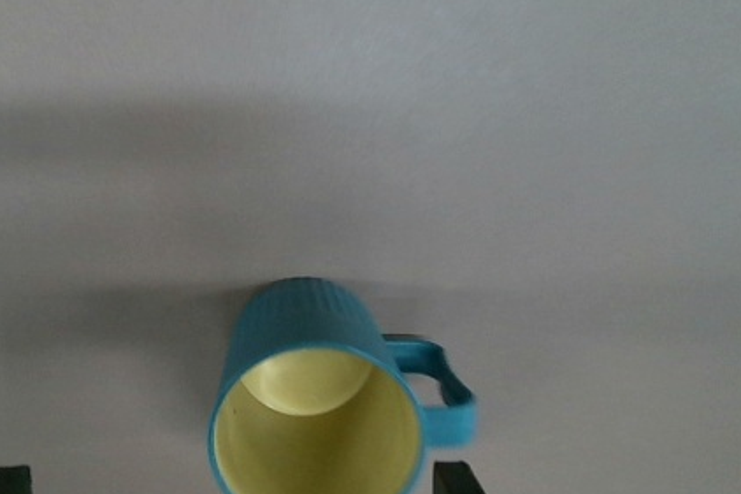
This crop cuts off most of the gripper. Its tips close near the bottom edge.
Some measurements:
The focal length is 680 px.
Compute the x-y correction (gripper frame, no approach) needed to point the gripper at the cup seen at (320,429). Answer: 0.033 m to the right, 0.060 m down
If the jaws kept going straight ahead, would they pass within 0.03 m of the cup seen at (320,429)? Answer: No
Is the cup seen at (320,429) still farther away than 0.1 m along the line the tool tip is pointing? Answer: Yes
